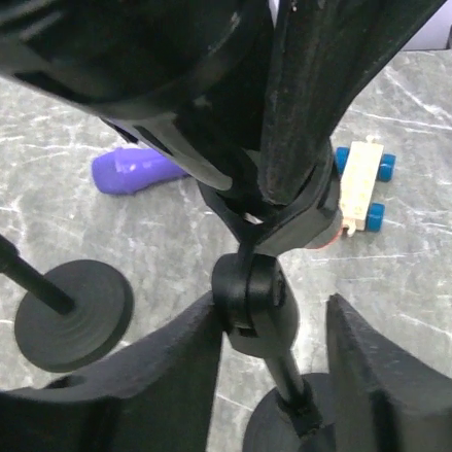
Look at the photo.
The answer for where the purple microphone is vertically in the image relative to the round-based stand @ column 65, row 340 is up.
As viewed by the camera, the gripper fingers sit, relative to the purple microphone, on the right.
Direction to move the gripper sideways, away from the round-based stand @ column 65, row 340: right.
